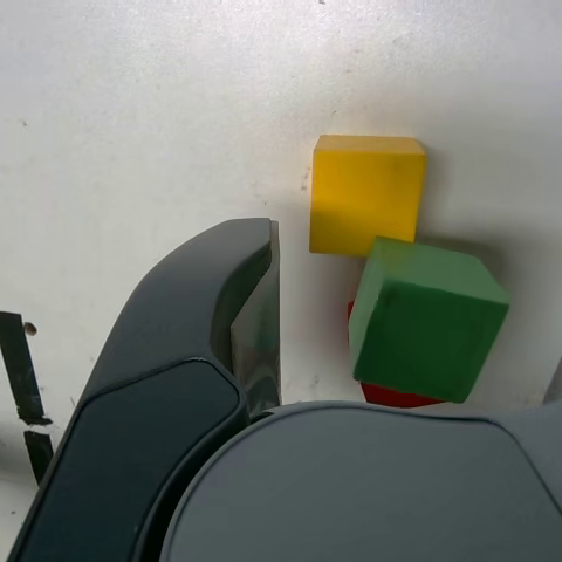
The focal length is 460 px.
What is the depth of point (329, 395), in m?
0.26
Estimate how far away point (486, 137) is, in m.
0.19
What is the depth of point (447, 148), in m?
0.19
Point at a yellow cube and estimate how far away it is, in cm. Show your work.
Location: (368, 178)
Opposite edges: (311, 192), (419, 198)
Span in the image = √((419 - 311)² + (198 - 192)²) = 108 px
Real span ≈ 3.8 cm
Depth = focal length · real span / span in the image = 460 · 3.8 / 108 = 16.2 cm
